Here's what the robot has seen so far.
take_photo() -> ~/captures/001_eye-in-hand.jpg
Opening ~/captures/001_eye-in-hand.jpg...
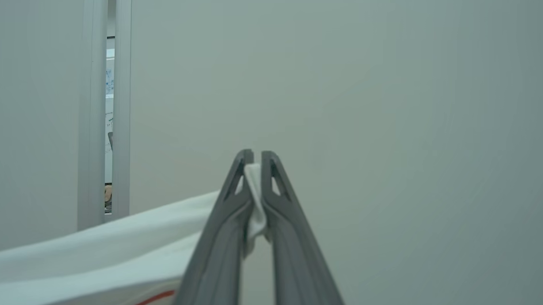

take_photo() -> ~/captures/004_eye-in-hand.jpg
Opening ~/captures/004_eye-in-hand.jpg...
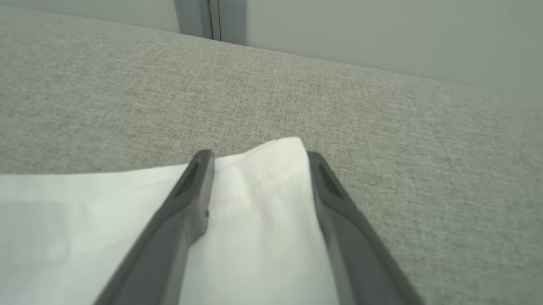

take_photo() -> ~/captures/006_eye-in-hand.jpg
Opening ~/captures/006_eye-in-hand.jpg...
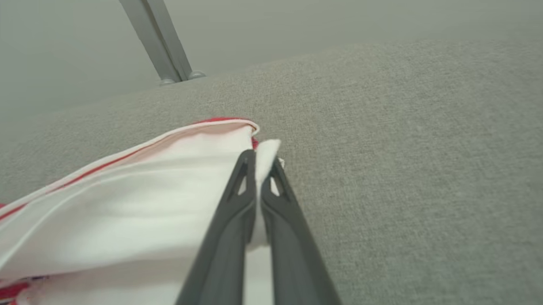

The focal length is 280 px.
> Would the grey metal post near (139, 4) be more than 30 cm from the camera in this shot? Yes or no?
yes
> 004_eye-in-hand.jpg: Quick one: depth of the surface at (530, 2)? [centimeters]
Its depth is about 34.1 cm.
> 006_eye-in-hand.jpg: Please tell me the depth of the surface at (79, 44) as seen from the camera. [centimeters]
Its depth is about 53.1 cm.
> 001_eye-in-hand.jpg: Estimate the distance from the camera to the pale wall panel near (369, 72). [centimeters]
About 47.3 cm.
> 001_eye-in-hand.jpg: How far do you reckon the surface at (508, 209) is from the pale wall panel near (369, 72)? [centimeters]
Roughly 30.6 cm.
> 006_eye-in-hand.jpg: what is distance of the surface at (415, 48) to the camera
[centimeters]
About 26.0 cm from the camera.
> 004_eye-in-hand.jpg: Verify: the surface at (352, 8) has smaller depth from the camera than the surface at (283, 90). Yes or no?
no
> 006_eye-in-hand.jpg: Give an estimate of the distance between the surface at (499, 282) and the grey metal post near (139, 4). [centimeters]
It comes to 60.2 cm.
